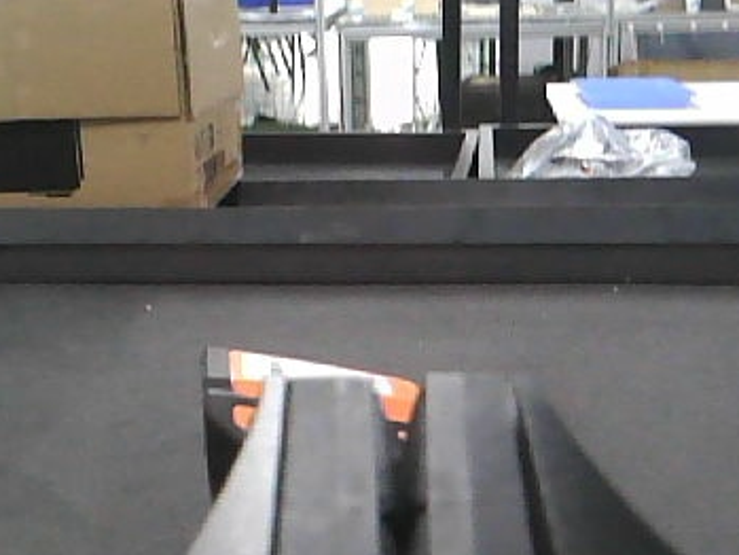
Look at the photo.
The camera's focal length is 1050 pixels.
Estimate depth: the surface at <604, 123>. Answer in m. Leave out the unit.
1.883
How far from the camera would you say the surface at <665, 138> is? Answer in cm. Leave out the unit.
176.0
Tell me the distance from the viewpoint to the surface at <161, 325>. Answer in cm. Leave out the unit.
95.4
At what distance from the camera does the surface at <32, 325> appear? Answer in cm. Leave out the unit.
96.6
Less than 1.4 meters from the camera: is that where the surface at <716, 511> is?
yep
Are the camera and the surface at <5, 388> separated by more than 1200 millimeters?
nope
